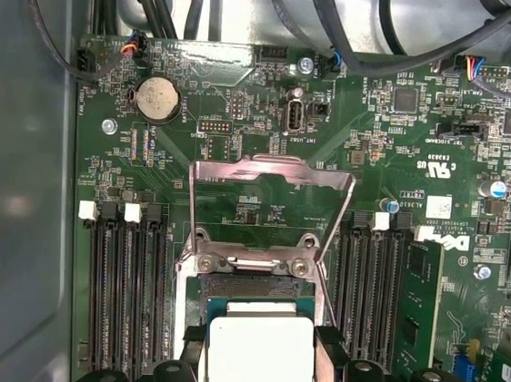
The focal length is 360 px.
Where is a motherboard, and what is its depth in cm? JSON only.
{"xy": [387, 185], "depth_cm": 18.4}
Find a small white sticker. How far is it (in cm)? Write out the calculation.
Pixel: (439, 205)
Opposite edges: (426, 206), (451, 208)
Apparent size = √((451 - 426)² + (208 - 206)²) = 25 px
True size ≈ 1.3 cm
Distance from the camera = focal length × true size / apparent size = 360 × 1.3 / 25 = 18.7 cm
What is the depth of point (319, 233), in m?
0.18
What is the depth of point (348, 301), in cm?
18.6
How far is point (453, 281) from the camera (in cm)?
18.9
